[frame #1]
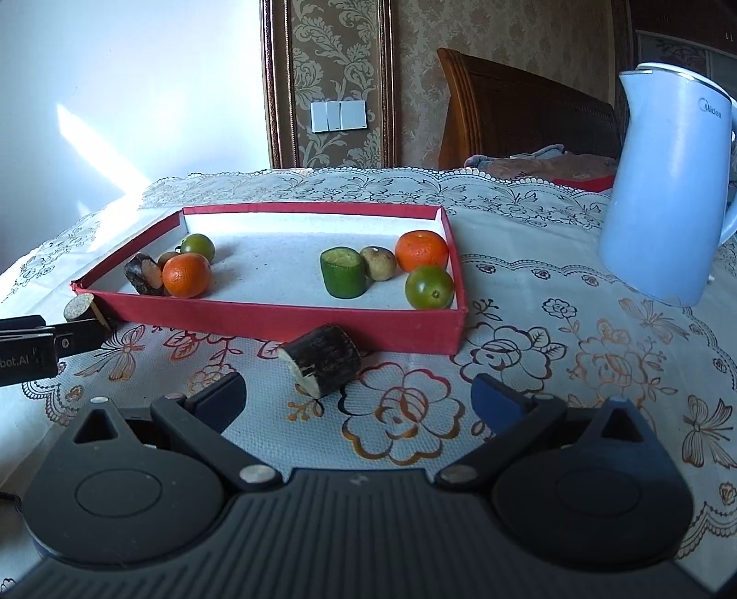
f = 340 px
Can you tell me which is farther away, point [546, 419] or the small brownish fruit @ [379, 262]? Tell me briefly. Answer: The small brownish fruit @ [379, 262] is the farther one.
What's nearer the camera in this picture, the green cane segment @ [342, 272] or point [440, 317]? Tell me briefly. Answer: The nearer one is point [440, 317].
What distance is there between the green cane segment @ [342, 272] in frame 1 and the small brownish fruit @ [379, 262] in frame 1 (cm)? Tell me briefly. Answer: 3.3 centimetres
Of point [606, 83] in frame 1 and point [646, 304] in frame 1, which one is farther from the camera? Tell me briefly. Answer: I'd go with point [606, 83] in frame 1.
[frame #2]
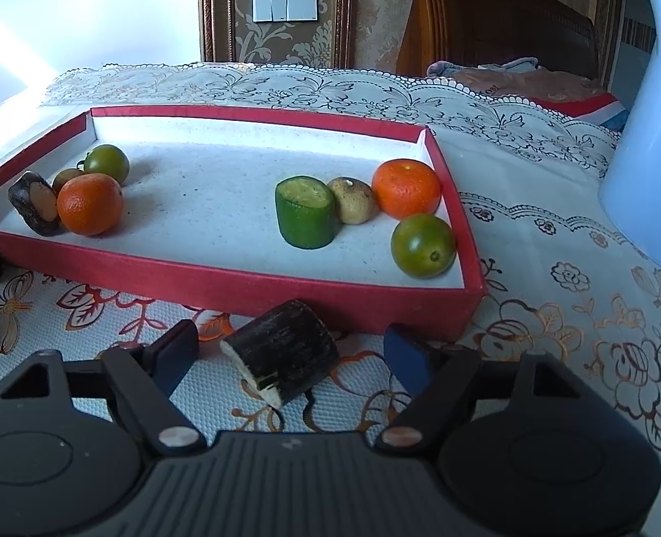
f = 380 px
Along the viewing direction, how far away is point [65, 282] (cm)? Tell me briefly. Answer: It's roughly 17.3 centimetres from the lens.
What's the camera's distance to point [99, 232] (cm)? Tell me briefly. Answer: About 19.5 centimetres.
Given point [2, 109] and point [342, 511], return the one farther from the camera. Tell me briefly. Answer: Point [2, 109], by depth.
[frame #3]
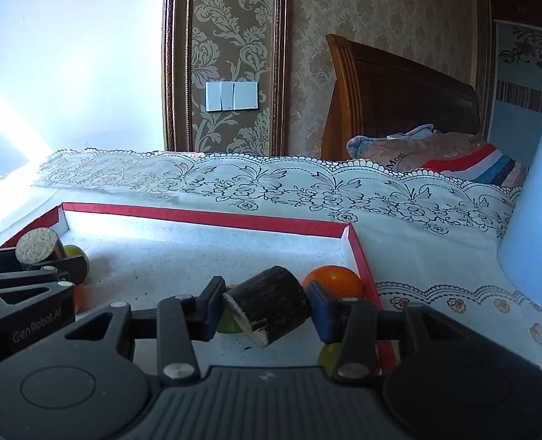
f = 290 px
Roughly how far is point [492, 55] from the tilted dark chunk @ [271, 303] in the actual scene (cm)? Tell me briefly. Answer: I'd say 349.4 centimetres.
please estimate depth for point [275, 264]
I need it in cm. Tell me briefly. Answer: Point [275, 264] sits about 25.6 centimetres away.
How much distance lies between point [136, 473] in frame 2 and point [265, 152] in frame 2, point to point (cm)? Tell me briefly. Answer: Around 27.7 centimetres, point to point.
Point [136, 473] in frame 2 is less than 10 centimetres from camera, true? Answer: yes
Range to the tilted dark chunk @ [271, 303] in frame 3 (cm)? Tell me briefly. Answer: Roughly 11.7 centimetres from the viewpoint.
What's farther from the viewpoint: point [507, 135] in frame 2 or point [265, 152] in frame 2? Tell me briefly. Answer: Looks like point [507, 135] in frame 2.
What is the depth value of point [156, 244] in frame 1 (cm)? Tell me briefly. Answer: It's roughly 34.2 centimetres from the lens.
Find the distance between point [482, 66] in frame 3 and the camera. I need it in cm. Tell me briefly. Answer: Its depth is about 193.6 centimetres.
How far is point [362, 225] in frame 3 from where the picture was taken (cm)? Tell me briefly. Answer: Its depth is about 32.5 centimetres.
